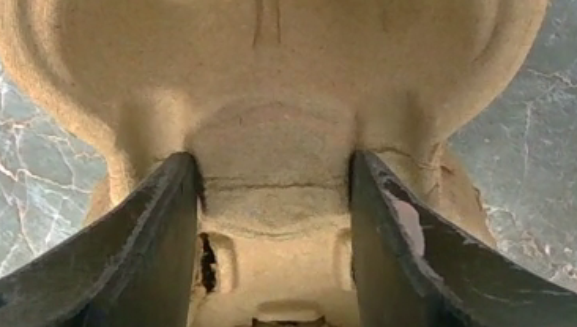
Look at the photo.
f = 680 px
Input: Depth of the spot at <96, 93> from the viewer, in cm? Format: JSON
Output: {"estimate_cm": 13.7}
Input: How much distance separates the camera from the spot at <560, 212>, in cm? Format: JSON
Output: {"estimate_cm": 24.3}
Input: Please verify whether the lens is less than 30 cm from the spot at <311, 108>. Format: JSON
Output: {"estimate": true}
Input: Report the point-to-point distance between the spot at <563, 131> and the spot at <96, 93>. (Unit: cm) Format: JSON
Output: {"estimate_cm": 15.8}
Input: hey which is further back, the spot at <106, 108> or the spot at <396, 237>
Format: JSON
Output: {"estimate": "spot at <106, 108>"}
